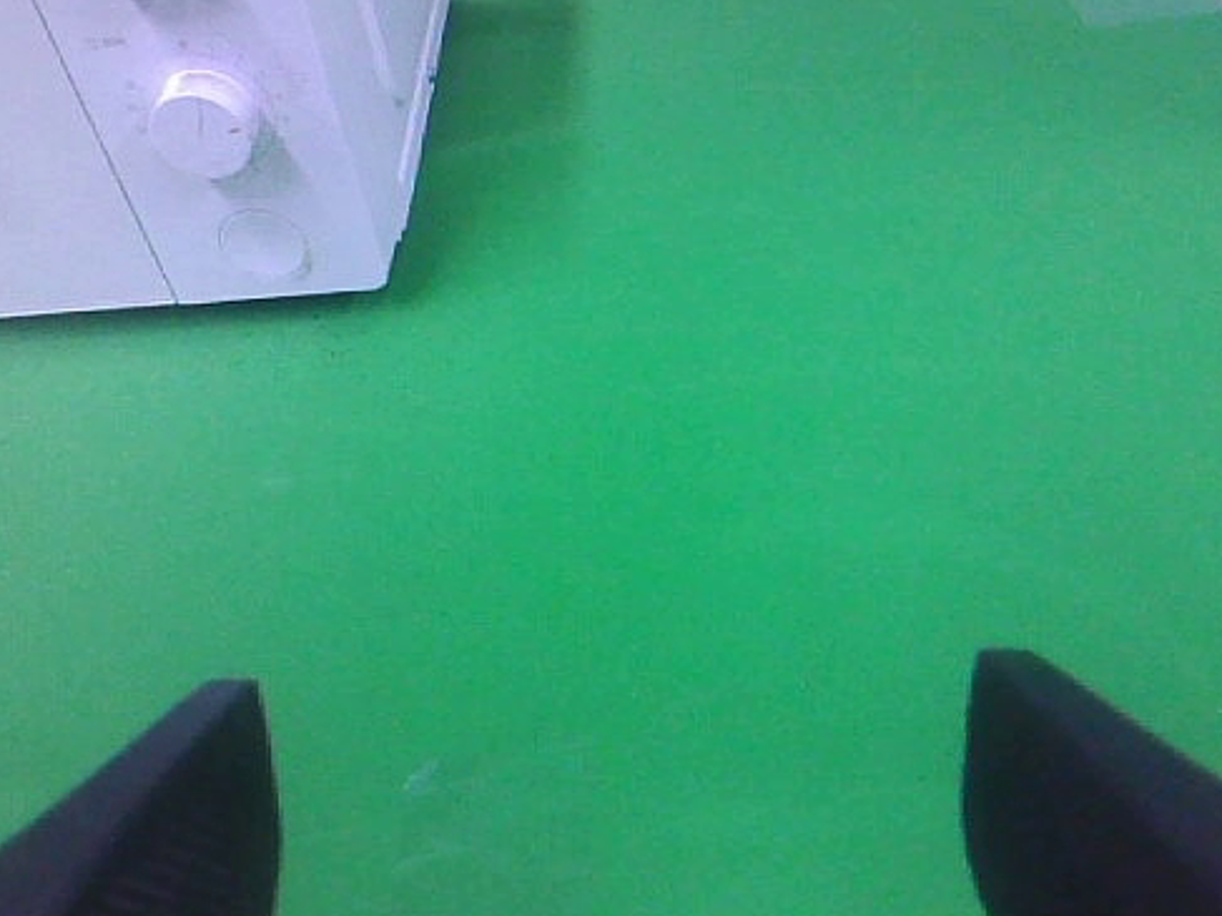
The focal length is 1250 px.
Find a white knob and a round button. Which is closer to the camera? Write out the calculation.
White knob: at (204, 126), depth ≈ 45.3 cm
Round button: at (259, 244), depth ≈ 51.4 cm
Comparison: 45.3 < 51.4
Answer: white knob
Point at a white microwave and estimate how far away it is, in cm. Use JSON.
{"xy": [86, 89], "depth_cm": 46.1}
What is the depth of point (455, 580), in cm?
43.7
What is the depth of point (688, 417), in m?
0.48
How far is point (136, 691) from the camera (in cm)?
42.1
